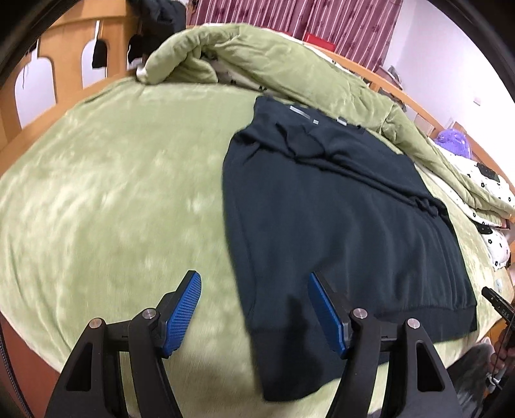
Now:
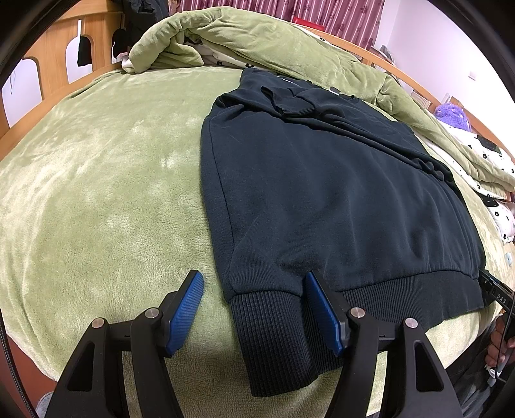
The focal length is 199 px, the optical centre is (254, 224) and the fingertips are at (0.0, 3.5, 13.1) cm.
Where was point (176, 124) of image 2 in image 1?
[197, 161]
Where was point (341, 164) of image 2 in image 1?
[343, 210]
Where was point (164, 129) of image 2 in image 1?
[186, 165]
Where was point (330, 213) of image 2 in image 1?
[331, 262]
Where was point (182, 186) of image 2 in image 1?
[210, 233]
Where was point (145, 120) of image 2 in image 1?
[167, 152]
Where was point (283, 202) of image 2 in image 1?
[295, 255]
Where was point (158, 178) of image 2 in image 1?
[187, 223]
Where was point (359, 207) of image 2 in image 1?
[354, 258]
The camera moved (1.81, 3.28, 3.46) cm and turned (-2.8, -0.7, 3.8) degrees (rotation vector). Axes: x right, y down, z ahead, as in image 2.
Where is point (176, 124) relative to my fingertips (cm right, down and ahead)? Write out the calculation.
Match in image 1: (197, 161)
Lens distortion: too large to triangulate
Depth ≈ 20.9 cm
Right of the camera ≈ -9.6 cm
Down from the camera ≈ -12.2 cm
From the fingertips = (right, down, depth) - fingertips = (-9.6, -12.2, 20.9) - (0.0, 3.5, 13.1) = (-9.6, -15.7, 7.8) cm
Between the fingers? no
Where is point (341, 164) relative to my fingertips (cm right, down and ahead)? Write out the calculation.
Match in image 1: (343, 210)
Lens distortion: too large to triangulate
Depth ≈ 19.3 cm
Right of the camera ≈ 9.4 cm
Down from the camera ≈ -6.4 cm
From the fingertips = (right, down, depth) - fingertips = (9.4, -6.4, 19.3) - (0.0, 3.5, 13.1) = (9.4, -9.9, 6.2) cm
Between the fingers? no
